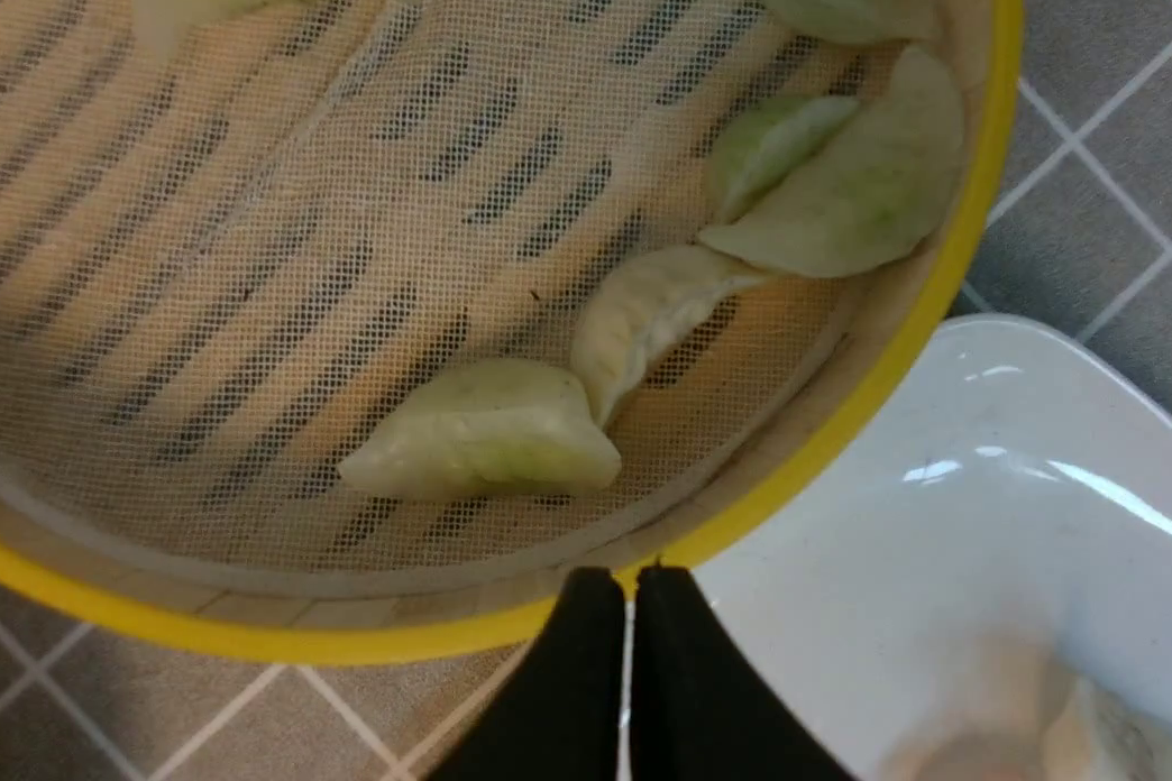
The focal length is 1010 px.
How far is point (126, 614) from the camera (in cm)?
19.2
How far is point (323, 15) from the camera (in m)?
0.221
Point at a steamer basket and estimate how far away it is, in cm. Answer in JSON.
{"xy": [232, 229], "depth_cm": 22.0}
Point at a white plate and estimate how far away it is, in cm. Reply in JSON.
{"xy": [1026, 526], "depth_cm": 25.0}
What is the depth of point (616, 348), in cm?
22.3
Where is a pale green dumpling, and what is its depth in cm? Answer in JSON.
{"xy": [487, 434], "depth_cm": 21.9}
